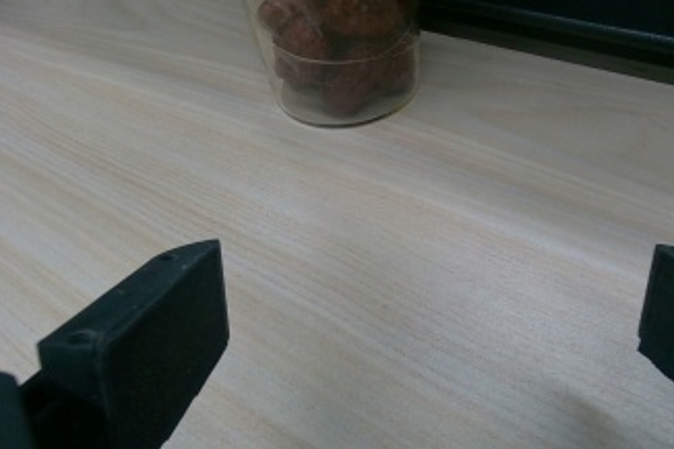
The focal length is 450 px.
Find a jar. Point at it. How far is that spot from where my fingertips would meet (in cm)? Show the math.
Where the fingertips would meet: pixel (427, 253), depth ~ 11.2 cm
Jar: pixel (335, 34), depth ~ 16.0 cm
Forward = object depth - fingertip depth = 16.0 - 11.2 = 4.8 cm
Right of the fingertips ~ -2.9 cm
Down from the fingertips ~ -7.5 cm
Distance = sqrt(forward**2 + right**2 + down**2) = sqrt(4.8**2 + (-2.9)**2 + (-7.5)**2) = 9.4 cm
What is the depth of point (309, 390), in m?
0.117
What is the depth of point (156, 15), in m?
0.267
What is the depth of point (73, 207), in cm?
16.8
